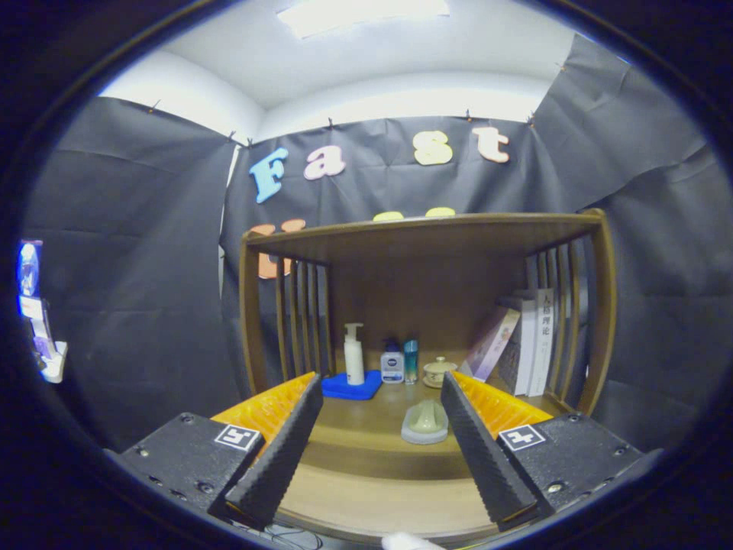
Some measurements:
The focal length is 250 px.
<question>The brown wooden cabinet at (422, 237): how much farther than the square black-and-white coded marker at (238, 436) in millimetres?</question>
<answer>299 mm</answer>
<question>camera to the matching marker at (521, 436) distance pls
In millimetres, please.</question>
<answer>54 mm</answer>
<question>I'm trying to figure out if the point at (340, 430) or the point at (524, 134) is closer to the camera. Which?</question>
<answer>The point at (340, 430)</answer>
<question>How far would I have to move to get from the brown wooden cabinet at (422, 237) to the point at (303, 303) in a straight line in millimetres?</question>
<answer>329 mm</answer>
<question>I need to know which is nearer the camera, the point at (455, 316) or the point at (467, 420).</question>
<answer>The point at (467, 420)</answer>
<question>Where along the depth axis is the point at (421, 428), counting from the camera in millimetres?</question>
<answer>304 mm</answer>
